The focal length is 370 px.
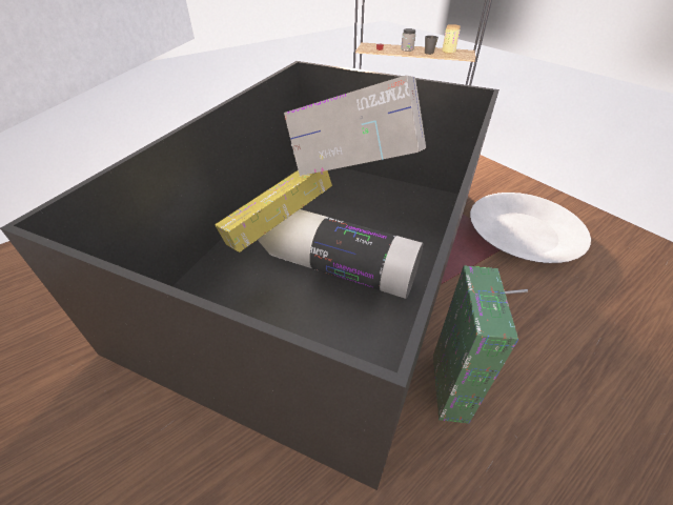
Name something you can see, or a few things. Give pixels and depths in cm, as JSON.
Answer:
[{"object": "bottle", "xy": [346, 251], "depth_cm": 54.6}, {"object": "box", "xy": [472, 343], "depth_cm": 33.5}]

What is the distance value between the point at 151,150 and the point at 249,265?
0.23m

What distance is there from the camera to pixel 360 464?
0.36 meters

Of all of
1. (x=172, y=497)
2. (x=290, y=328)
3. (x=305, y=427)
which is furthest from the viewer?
(x=290, y=328)

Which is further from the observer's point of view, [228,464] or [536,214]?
[536,214]

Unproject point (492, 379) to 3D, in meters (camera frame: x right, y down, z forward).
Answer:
(0.155, 0.126, 0.368)

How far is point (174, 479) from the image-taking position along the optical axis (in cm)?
39.3

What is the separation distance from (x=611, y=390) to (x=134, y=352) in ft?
1.93

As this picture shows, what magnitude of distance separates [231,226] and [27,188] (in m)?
2.50

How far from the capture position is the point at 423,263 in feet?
2.08

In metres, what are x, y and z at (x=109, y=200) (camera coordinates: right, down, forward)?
(-0.273, -0.063, 0.446)

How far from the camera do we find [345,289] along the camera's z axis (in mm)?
589

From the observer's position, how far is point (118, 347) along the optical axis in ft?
1.45

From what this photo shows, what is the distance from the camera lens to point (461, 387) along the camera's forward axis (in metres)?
0.39

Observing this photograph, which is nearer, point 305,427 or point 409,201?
point 305,427

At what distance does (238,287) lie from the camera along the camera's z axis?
590 millimetres

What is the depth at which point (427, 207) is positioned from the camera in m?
0.75

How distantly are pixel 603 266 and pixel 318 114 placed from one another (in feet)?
1.79
